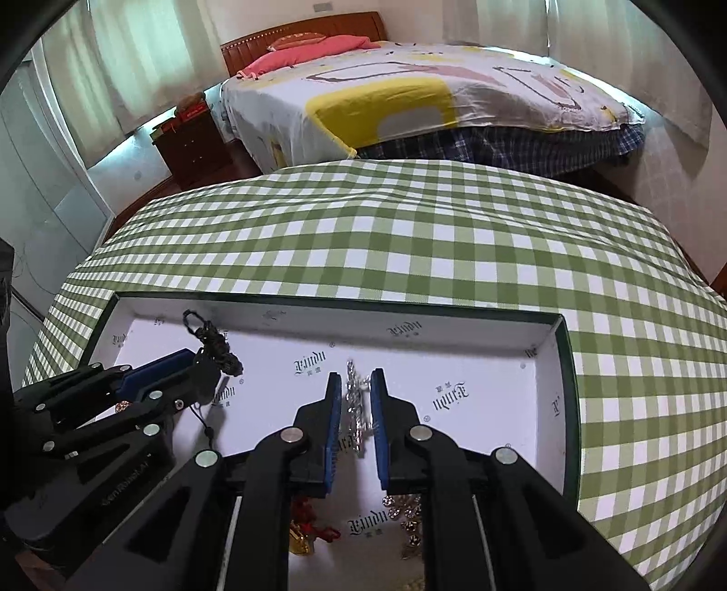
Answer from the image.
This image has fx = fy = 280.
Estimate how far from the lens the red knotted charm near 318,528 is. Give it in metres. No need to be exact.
Approximately 0.10 metres.
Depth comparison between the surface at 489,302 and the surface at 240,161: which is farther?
Farther: the surface at 240,161
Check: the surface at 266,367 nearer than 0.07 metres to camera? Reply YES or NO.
NO
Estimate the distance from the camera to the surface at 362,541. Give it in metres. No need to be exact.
About 0.10 metres.
